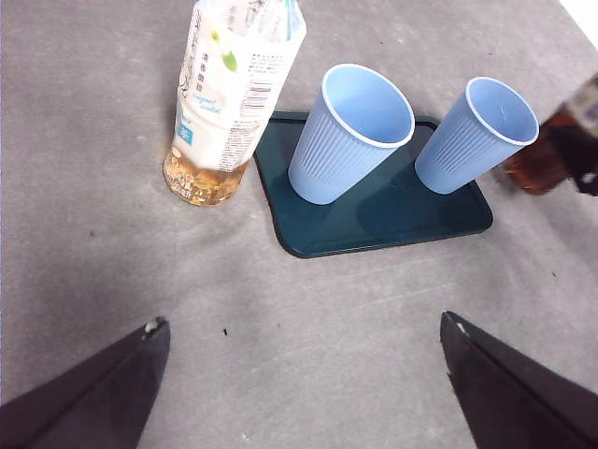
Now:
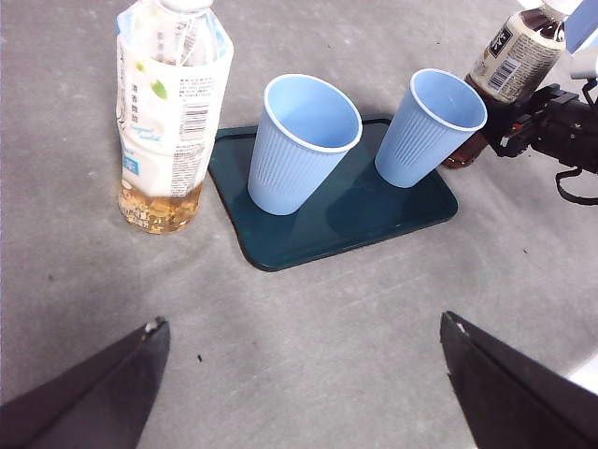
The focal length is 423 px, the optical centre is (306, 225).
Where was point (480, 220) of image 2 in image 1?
[513, 236]
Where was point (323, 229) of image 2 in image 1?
[357, 224]
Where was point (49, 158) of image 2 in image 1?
[102, 117]
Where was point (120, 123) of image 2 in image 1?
[182, 90]
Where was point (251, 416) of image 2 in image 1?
[268, 396]
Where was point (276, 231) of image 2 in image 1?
[311, 219]
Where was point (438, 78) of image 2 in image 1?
[493, 87]
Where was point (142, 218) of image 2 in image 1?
[186, 188]
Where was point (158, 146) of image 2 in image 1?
[216, 118]
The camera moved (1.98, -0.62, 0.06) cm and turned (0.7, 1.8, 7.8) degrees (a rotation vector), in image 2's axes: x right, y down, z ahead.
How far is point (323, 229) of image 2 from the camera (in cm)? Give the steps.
In image 1: (357, 224)
Lens distortion: small
With the camera's turn undone = (357, 224) rotated by (-0.7, -1.8, -7.8) degrees = (343, 223)
Parallax in x = 343 - 323 = 20 px
Pixels from centre = 343 - 306 = 37 px
Depth = (focal length * move right - pixels from centre * move ahead) / parallax = (423 * 1.98 - 37 * 0.06) / 20 = (837.54 - 2.22) / 20 = 835.32 / 20 = 41.8 cm
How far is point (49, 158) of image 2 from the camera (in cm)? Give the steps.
In image 1: (102, 117)
Lens distortion: small
With the camera's turn undone = (102, 117) rotated by (-0.7, -1.8, -7.8) degrees = (73, 151)
Parallax in x = 73 - 49 = 24 px
Pixels from centre = 73 - 306 = -233 px
Depth = (focal length * move right - pixels from centre * move ahead) / parallax = (423 * 1.98 - (-233) * 0.06) / 24 = (837.54 - (-13.98)) / 24 = 851.52 / 24 = 35.5 cm
